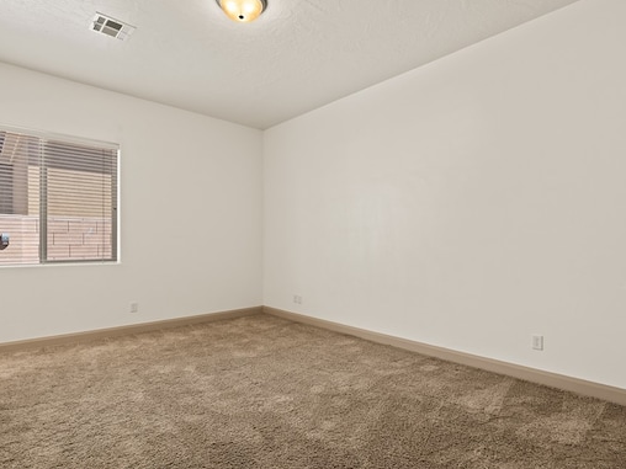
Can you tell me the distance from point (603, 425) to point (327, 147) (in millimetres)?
3743

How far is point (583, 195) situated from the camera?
8.35ft

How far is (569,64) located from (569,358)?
7.04 feet

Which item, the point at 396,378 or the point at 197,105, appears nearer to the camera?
the point at 396,378

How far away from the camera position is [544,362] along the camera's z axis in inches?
108

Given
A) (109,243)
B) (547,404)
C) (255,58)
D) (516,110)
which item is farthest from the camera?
(109,243)

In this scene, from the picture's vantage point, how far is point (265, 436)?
2075mm

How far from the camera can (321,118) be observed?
188 inches

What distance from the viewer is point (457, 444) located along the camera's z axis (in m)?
1.93

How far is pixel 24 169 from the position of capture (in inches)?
155

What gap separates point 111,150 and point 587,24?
4.75 meters

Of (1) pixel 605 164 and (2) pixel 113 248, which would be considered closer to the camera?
(1) pixel 605 164

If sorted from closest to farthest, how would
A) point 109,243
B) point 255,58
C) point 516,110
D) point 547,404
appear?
point 547,404
point 516,110
point 255,58
point 109,243

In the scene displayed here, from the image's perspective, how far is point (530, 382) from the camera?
2757mm

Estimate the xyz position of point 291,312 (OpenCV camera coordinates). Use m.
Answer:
(-0.29, 1.08, 5.17)

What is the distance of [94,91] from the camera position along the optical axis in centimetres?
426

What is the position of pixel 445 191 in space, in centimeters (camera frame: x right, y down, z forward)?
(123, -40, 338)

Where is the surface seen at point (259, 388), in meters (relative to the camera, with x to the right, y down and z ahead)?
(-0.39, 1.15, 2.78)

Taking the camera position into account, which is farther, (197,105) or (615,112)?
(197,105)

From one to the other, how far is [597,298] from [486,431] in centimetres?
126

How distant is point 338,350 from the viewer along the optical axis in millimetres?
3726

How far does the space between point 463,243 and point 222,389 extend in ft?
7.62

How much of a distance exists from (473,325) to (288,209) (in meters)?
2.96
